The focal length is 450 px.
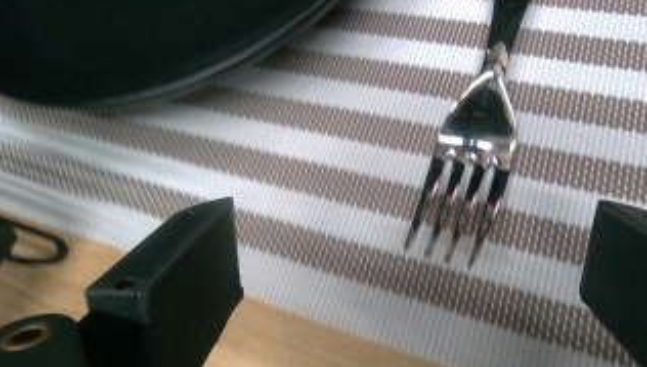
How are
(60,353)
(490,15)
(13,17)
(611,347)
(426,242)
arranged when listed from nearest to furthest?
(60,353), (611,347), (426,242), (490,15), (13,17)

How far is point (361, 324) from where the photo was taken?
12.6 centimetres

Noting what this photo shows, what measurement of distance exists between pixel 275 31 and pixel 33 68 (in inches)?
4.02

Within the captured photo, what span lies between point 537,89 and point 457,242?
0.058 m

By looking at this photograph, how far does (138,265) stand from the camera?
0.228 feet

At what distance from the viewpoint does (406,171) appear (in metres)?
0.142

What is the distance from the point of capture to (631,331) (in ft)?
0.249

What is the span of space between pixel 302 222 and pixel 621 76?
0.367ft

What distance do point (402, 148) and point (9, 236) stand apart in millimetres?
123

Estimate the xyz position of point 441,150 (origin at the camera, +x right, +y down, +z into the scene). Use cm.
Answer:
(3.7, -1.0, 13.7)

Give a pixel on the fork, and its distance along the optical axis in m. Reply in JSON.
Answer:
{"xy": [467, 169], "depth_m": 0.134}

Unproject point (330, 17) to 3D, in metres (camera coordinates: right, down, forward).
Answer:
(0.003, -0.065, 0.179)

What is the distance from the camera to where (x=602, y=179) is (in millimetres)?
123

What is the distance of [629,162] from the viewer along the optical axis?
12.2 centimetres

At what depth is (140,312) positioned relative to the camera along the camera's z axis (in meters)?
0.064

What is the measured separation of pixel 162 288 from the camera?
0.068m

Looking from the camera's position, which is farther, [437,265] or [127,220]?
[127,220]

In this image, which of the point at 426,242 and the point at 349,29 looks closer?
the point at 426,242
